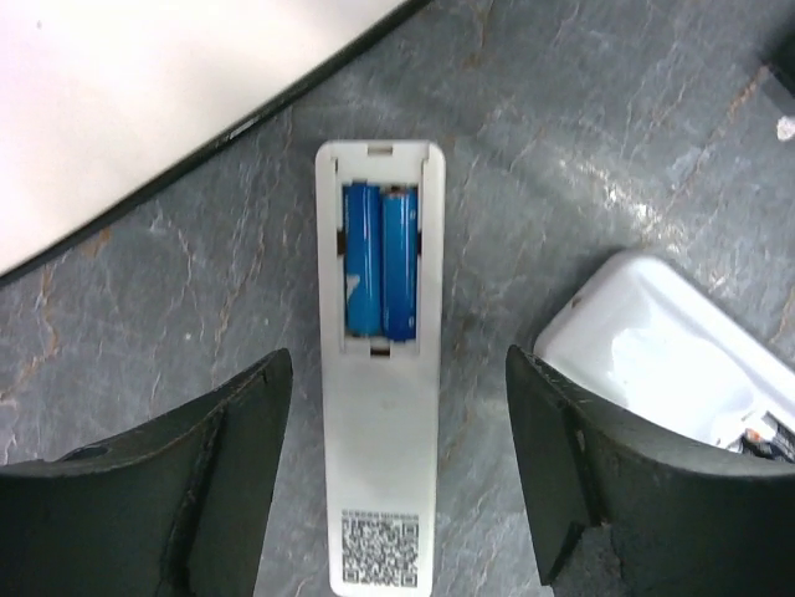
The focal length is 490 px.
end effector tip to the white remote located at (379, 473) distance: 4.7 centimetres
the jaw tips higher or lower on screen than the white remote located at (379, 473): higher
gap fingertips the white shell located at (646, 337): 7.2 centimetres
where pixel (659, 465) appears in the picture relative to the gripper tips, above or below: below
